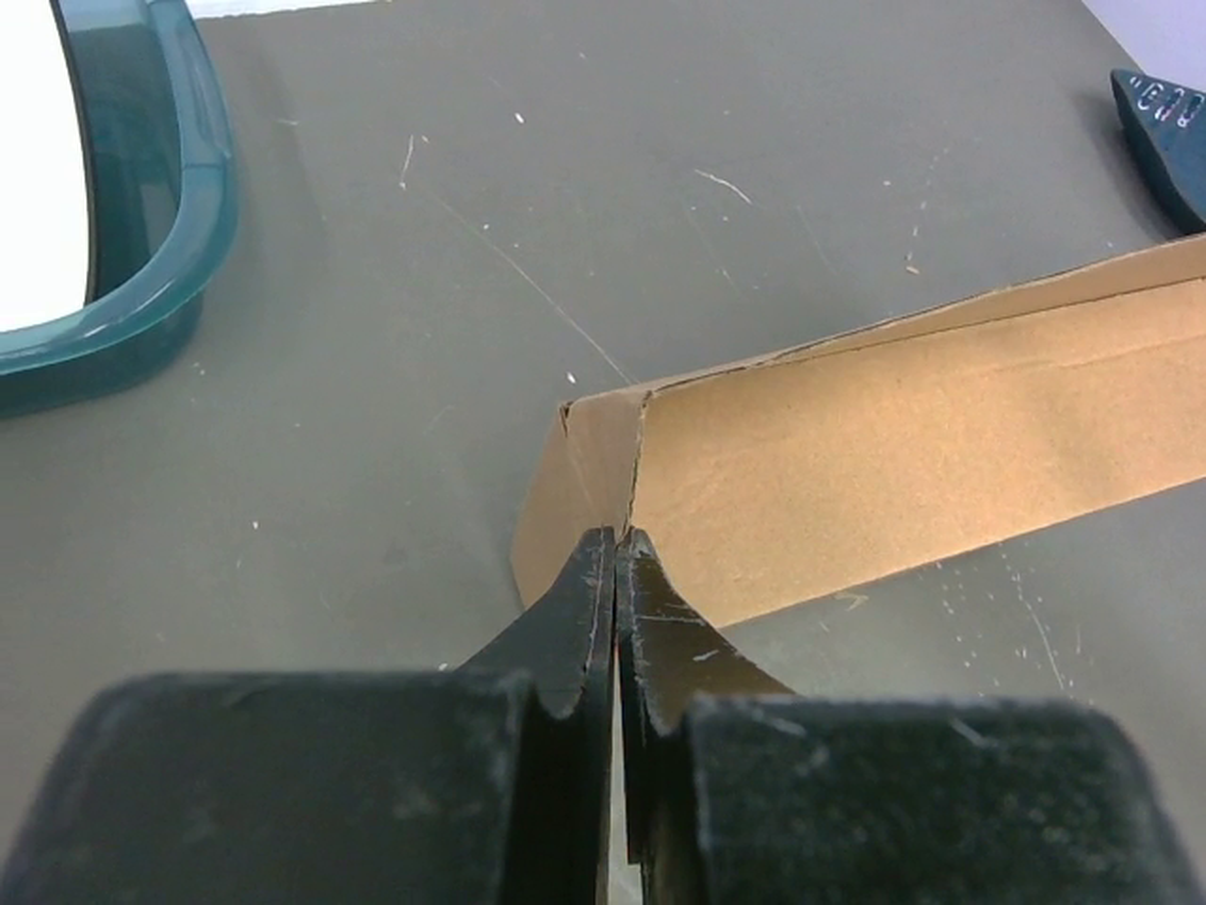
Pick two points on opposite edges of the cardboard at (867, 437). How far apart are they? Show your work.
True size ≈ 6.2 cm
Edge pixels: (841, 336), (902, 568)
Apparent size = √((902 − 841)² + (568 − 336)²) = 240 px
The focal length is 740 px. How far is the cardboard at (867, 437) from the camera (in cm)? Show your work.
Depth = focal length × true size ÷ apparent size = 740 × 6.2 ÷ 240 = 19.1 cm
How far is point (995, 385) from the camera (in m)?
0.20
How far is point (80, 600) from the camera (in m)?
0.30
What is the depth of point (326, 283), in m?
0.39
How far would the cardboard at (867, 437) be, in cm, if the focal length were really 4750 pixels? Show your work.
Depth = focal length × true size ÷ apparent size = 4750 × 6.2 ÷ 240 = 122.7 cm
